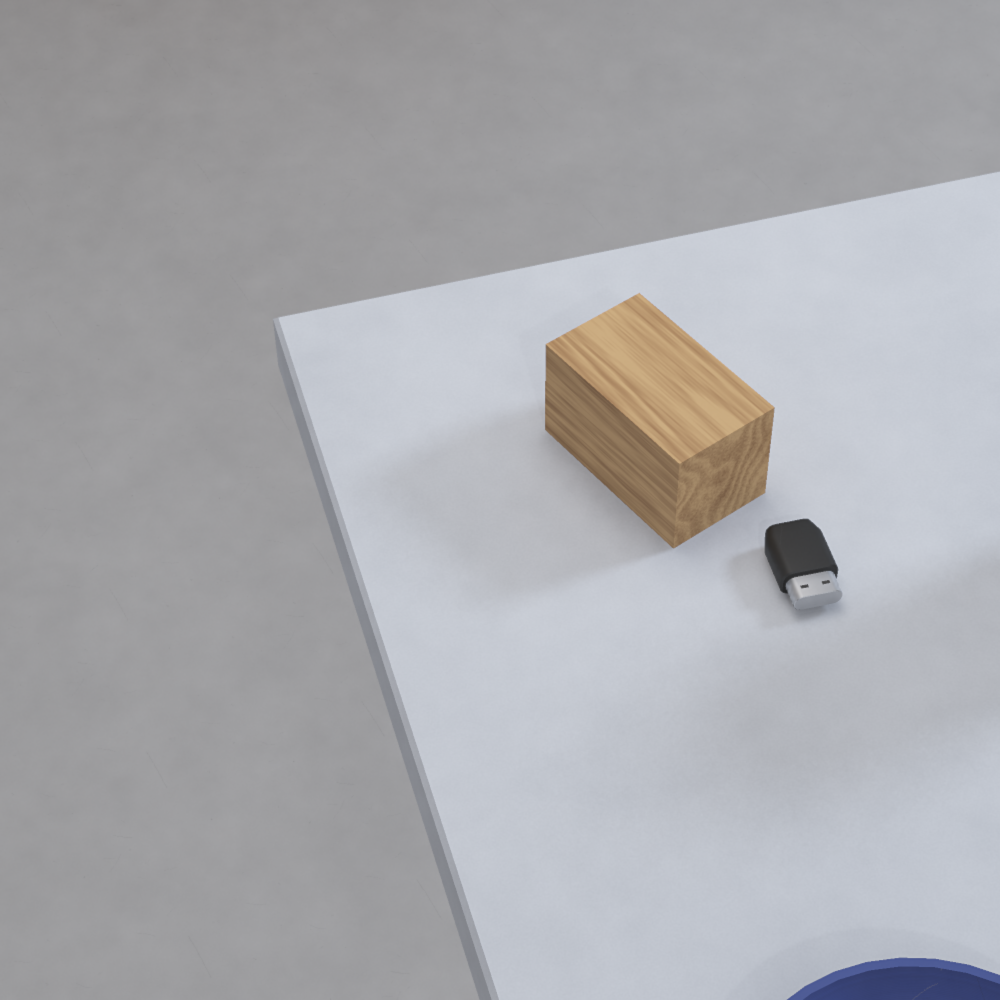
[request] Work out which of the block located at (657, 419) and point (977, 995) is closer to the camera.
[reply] Point (977, 995).
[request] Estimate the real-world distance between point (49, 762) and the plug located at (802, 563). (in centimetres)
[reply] About 116.1 cm.
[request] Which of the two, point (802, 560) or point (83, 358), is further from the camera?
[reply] Point (83, 358).
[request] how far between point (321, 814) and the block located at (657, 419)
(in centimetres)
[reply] About 106.4 cm.
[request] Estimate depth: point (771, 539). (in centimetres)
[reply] About 84.1 cm.
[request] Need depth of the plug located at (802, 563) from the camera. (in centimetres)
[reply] About 83.2 cm.
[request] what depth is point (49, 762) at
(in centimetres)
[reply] About 187.8 cm.
